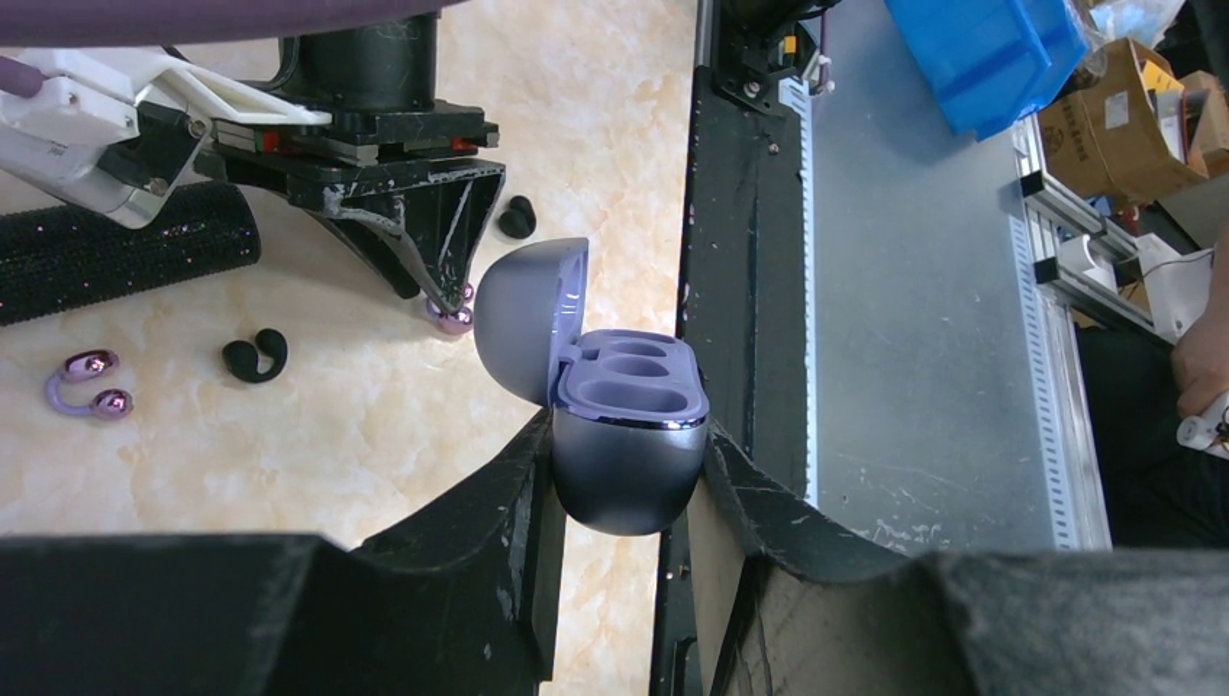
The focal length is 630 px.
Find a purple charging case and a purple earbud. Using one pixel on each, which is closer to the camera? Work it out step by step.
Purple charging case: at (616, 377), depth ≈ 11.0 cm
Purple earbud: at (109, 406), depth ≈ 24.8 cm
Comparison: 11.0 < 24.8
Closer to the camera: purple charging case
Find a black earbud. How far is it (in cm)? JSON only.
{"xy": [241, 355], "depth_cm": 27.6}
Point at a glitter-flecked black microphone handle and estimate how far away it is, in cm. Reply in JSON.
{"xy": [78, 261], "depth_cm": 23.5}
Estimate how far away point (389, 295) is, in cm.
33.0
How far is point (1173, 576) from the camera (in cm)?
3.3
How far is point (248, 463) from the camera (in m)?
0.277
